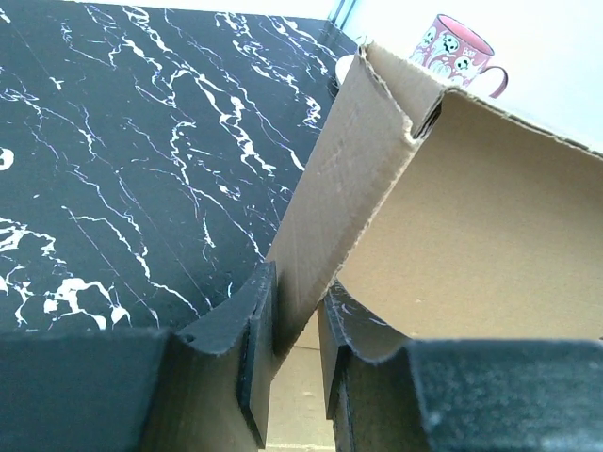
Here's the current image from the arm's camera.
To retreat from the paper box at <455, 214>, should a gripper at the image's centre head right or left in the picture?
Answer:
left
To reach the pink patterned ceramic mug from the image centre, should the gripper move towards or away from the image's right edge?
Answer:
towards
